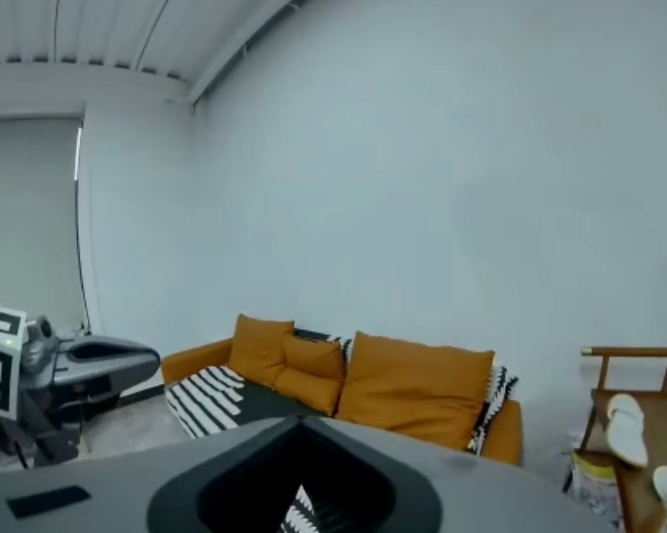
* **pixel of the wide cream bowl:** not in the image
* **deeper object, the surface at <447, 432> vs the surface at <136, 181>:** the surface at <136, 181>
* **z offset the surface at <443, 215> from the sofa at <411, 380>:** 0.167 m
* **distance from the surface at <352, 352> to the surface at <194, 311>:** 1.813 m
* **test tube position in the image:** test tube not found
